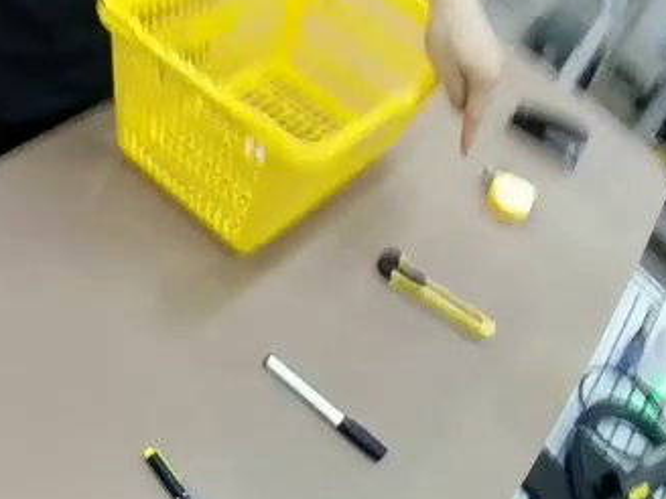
Which is farther from the spot the photo was taken from, the yellow-and-black box cutter at (435, 293) or the round yellow tape measure at (510, 193)?

round yellow tape measure

Identify the one closer to the camera: the black stapler at (553, 130) or the spot at (313, 435).

spot at (313, 435)

Is the spot at (346, 351) nearer the camera than the spot at (334, 100), or is it the reverse?

spot at (346, 351)

what is distance of the spot at (226, 297) to the camera
Give it in metres.

0.681

Is the separation between the spot at (407, 355) and the camera under 1.1 m? (Y/N)

Y

Find the distance between the bright yellow basket at (260, 78) and the camera. Give it in metres.

0.893

Hey, which is nearer the camera, the spot at (41, 92) or the spot at (583, 122)?

spot at (41, 92)

